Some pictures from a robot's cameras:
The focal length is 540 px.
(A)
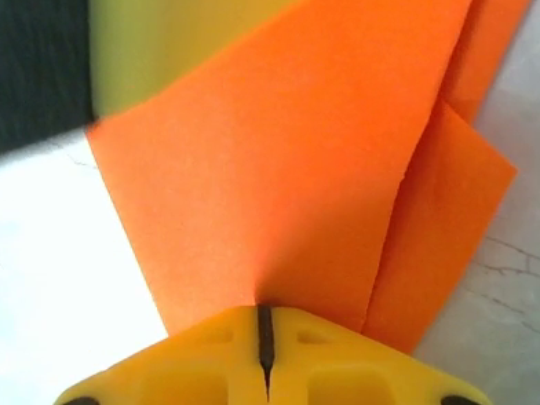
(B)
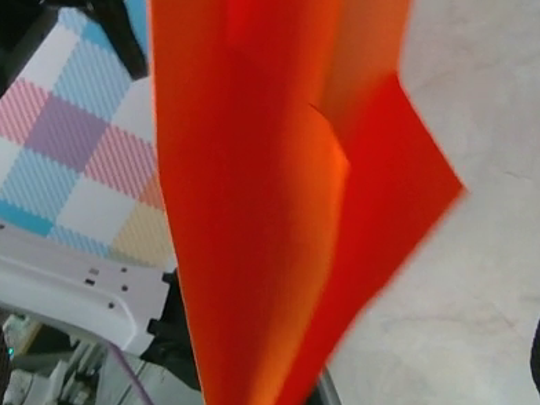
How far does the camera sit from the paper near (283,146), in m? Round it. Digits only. 0.10
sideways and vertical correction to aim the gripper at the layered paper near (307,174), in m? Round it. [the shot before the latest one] 0.01 to the right, 0.03 up
